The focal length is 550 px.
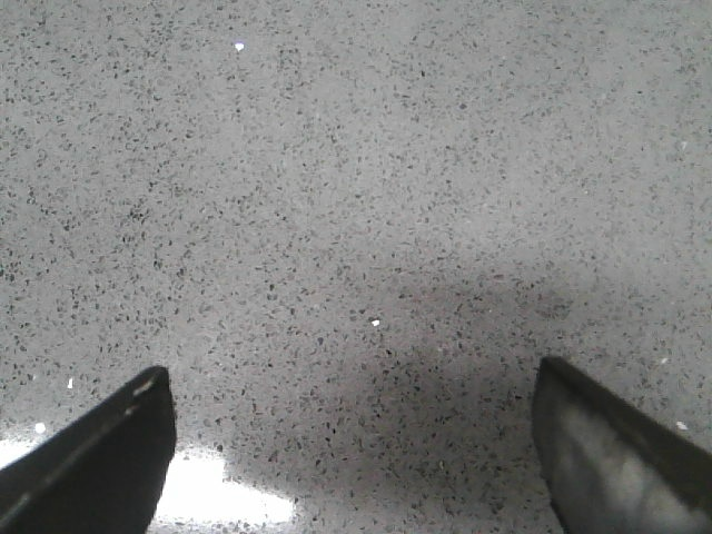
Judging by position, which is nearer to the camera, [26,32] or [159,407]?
[159,407]

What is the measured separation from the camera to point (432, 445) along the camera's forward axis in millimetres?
238

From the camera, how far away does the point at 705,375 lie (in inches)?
9.91

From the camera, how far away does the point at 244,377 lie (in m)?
0.241

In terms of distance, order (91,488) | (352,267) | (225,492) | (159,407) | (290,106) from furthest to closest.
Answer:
(290,106) > (352,267) > (225,492) > (159,407) > (91,488)

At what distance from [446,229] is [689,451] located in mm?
188

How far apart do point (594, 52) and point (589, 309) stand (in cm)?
13.9

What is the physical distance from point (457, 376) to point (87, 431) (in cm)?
18.4

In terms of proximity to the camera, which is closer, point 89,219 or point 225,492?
point 225,492

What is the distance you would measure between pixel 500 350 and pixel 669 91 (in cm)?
16.7

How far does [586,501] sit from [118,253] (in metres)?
0.221

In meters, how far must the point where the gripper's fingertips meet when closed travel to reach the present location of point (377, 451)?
0.131

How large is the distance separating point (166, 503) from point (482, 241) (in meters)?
0.179

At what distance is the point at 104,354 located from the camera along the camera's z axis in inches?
9.49

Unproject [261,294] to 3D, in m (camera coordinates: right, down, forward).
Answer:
(-0.041, 0.018, 0.251)

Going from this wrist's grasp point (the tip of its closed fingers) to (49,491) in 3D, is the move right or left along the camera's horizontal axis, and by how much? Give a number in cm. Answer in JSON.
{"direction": "left", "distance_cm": 4.2}

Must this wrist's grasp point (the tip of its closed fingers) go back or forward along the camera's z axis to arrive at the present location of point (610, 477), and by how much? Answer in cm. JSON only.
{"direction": "back", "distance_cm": 3.0}

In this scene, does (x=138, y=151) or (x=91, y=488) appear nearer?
(x=91, y=488)

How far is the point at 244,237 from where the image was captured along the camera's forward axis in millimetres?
258

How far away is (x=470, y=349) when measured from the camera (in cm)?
24.9

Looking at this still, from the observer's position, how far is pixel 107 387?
0.779 ft

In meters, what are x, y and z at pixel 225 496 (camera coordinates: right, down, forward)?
(-0.053, 0.101, 0.229)

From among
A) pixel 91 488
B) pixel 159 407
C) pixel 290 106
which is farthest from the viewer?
pixel 290 106

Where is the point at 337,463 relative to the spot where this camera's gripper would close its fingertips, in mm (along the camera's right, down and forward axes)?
(-9, 57, 118)

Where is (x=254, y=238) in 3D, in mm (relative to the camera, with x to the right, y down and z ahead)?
(-46, -7, 258)

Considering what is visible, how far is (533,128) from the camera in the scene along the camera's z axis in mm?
280

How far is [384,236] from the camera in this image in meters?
0.261
